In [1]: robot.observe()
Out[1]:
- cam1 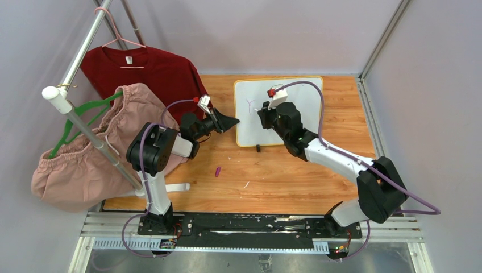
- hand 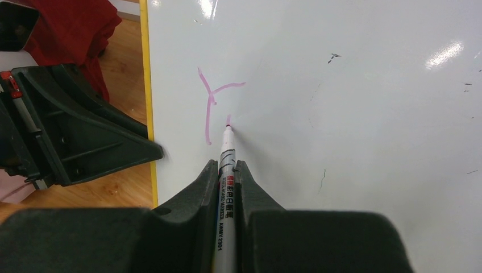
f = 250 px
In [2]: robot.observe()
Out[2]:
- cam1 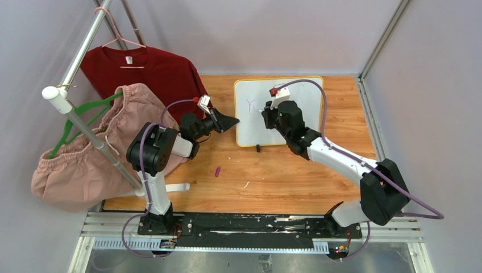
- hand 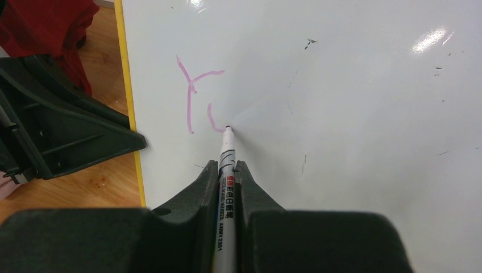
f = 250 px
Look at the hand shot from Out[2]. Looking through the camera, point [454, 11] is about 12.4 cm away.
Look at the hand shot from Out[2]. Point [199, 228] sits 7.1 cm from the camera.
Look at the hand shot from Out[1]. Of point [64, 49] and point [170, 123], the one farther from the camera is point [64, 49].
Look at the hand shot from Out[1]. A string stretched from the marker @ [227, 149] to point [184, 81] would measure 6.9 cm.
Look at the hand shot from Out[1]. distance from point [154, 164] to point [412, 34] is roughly 22.2 cm
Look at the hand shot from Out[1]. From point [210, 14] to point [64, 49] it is 18.0 cm.
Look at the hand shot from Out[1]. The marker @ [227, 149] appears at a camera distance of 15.6 cm.
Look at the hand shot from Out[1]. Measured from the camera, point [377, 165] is 16.8 cm away.
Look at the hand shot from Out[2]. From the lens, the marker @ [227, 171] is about 12.8 cm away.
